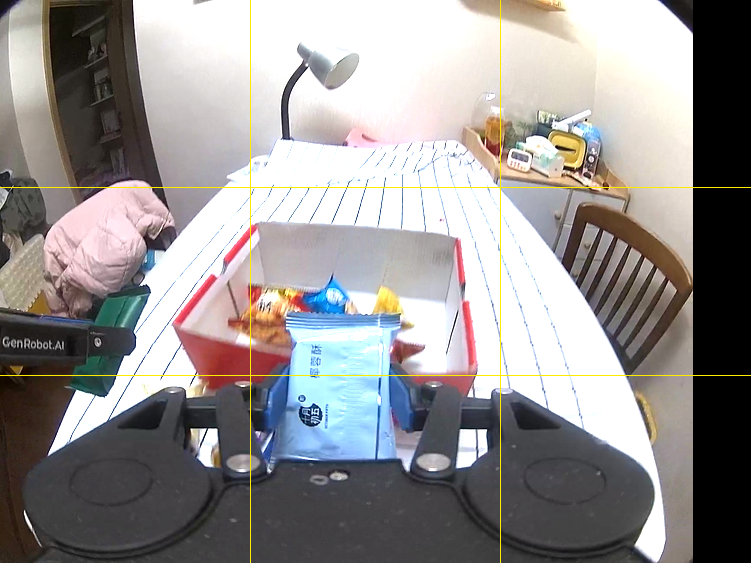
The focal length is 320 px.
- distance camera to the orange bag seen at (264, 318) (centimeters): 35.8
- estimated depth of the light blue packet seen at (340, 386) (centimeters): 13.4
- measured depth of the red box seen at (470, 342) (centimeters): 25.9
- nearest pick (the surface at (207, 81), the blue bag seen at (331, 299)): blue bag seen at (331, 299)
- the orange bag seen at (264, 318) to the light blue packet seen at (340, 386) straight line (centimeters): 24.0
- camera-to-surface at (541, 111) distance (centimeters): 92.7
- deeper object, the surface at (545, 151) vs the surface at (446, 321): surface at (545, 151)
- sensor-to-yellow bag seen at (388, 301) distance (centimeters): 39.5
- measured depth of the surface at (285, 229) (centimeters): 43.4
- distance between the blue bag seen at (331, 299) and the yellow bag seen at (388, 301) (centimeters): 7.0
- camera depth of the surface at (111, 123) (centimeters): 222.3
